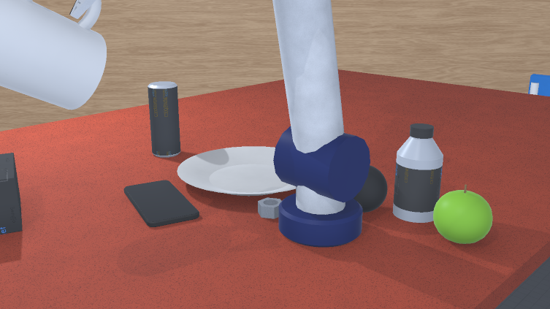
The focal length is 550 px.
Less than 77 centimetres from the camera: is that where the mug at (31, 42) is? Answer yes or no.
yes

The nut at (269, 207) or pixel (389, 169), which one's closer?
nut at (269, 207)

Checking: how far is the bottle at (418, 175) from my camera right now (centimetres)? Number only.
71.6

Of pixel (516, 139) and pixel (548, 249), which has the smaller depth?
pixel (548, 249)

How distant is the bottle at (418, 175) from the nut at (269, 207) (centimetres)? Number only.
20.0

